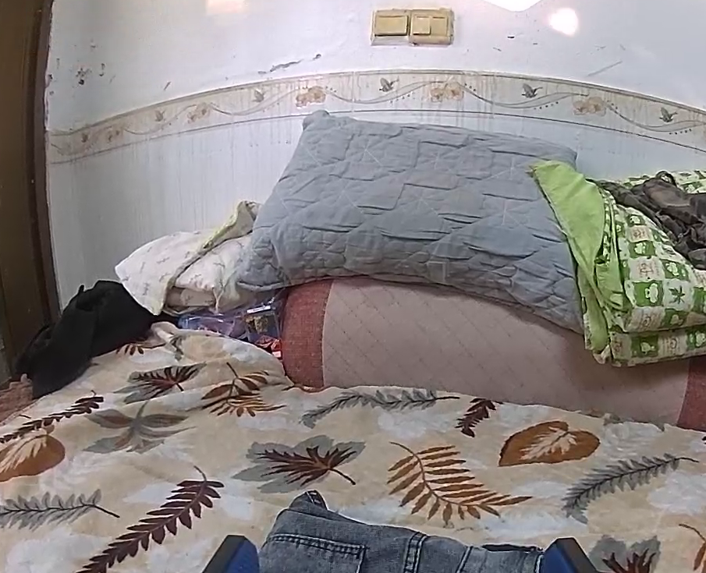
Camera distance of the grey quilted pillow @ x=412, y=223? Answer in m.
Approx. 0.771 m.
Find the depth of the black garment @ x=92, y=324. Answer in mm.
Approx. 860 mm.
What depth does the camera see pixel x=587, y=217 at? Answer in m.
Approx. 0.683 m.
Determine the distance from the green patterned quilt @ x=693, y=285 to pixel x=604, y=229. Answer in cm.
Approx. 15.7 cm.
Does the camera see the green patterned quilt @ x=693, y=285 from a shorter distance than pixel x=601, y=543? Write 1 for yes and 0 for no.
0
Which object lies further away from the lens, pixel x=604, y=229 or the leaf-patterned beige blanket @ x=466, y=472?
Pixel x=604, y=229.
